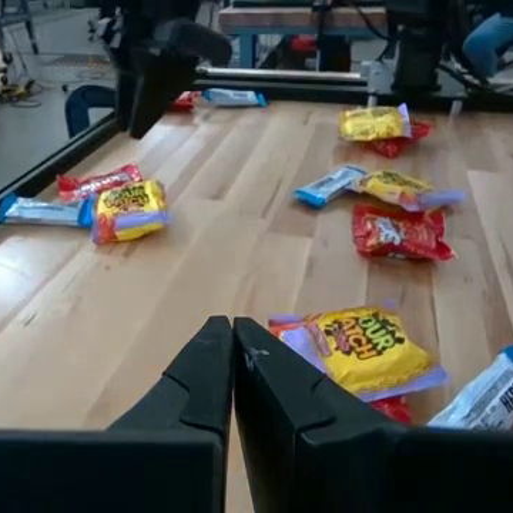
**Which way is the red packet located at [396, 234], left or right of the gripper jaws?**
right

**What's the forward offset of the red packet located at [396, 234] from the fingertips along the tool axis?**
240 millimetres

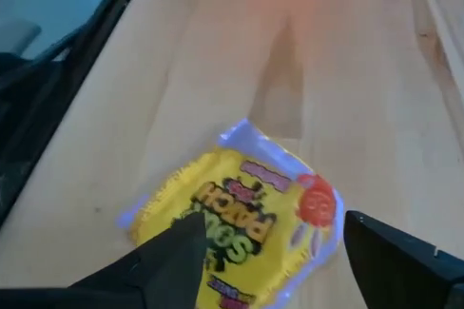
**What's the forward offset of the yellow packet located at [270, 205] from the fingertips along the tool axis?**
16 millimetres

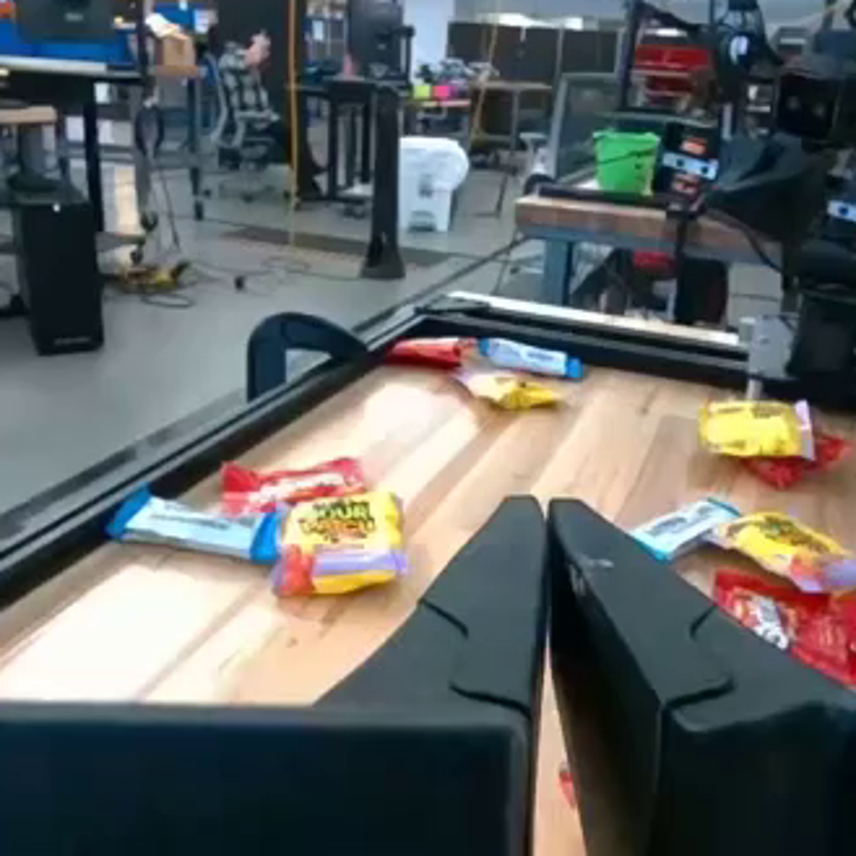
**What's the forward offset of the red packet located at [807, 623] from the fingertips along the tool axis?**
242 millimetres

